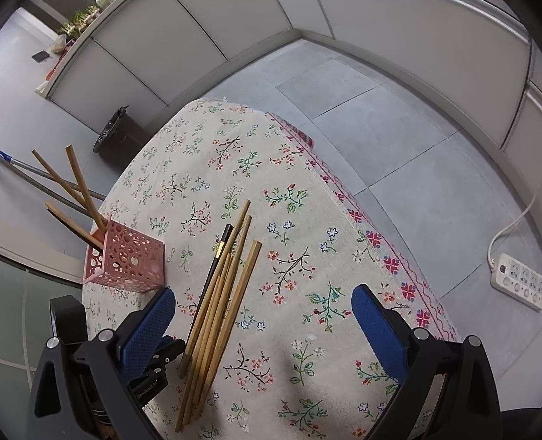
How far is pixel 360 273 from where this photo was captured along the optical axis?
176mm

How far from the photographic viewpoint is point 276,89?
0.787m

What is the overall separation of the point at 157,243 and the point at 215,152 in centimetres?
16.2

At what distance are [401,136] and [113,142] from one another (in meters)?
1.136

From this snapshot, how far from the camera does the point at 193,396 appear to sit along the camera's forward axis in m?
0.187

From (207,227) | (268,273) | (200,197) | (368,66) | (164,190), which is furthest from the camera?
(368,66)

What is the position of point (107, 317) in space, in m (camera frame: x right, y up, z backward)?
(-0.325, -0.192, -0.315)

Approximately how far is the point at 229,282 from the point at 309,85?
2.567ft

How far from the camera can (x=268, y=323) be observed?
0.197 metres

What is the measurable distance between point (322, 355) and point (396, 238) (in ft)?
1.132

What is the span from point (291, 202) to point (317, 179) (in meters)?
0.037

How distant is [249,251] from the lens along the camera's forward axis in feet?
0.776

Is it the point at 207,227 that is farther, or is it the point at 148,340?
the point at 207,227

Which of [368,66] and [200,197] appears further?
[368,66]

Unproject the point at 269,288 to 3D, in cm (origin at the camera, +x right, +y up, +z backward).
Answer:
(-0.1, -6.7, -21.1)

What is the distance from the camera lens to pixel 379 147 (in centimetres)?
50.5

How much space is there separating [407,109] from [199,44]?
0.975 meters

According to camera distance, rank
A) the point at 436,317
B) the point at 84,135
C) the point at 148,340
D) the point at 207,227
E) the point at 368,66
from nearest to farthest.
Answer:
1. the point at 148,340
2. the point at 436,317
3. the point at 207,227
4. the point at 368,66
5. the point at 84,135

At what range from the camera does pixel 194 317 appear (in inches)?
9.01

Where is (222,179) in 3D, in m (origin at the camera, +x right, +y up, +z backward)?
(-0.066, 0.056, -0.297)

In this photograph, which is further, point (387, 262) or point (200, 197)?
point (200, 197)

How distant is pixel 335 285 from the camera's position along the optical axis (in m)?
0.183

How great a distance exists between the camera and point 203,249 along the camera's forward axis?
0.264 metres
